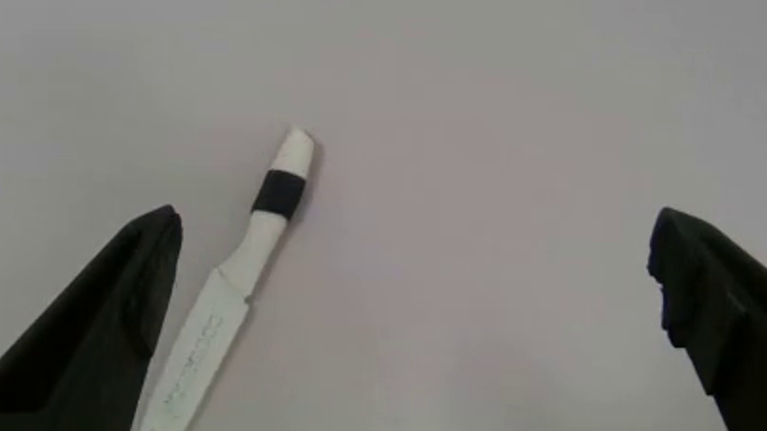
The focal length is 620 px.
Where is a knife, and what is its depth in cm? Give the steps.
Pixel: (225, 303)
Edges: (199, 296), (244, 320)
Apparent size = √((244 - 199)² + (320 - 296)²) = 51 px
Physical size ≈ 2.7 cm
Depth = focal length × physical size / apparent size = 620 × 2.7 / 51 = 32.8 cm
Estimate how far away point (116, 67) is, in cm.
36.4
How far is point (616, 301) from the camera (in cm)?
32.3
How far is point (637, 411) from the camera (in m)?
0.307
